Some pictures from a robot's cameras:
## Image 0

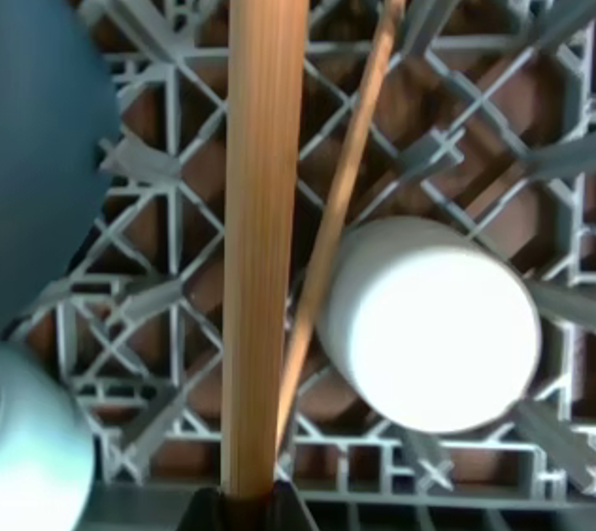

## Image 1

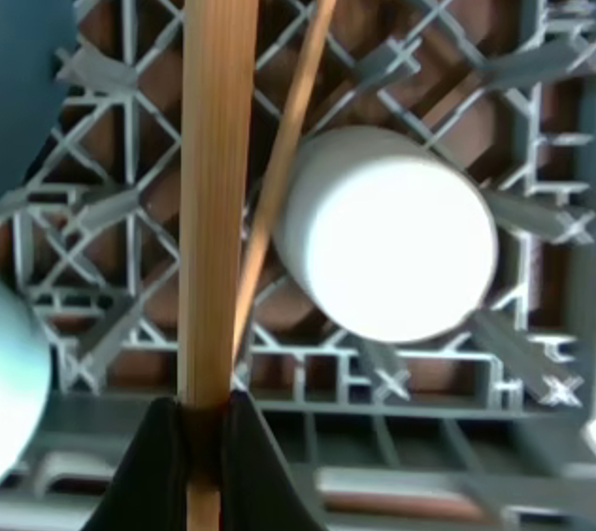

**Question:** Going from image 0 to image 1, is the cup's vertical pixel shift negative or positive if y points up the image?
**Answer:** positive

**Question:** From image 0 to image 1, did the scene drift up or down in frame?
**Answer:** up

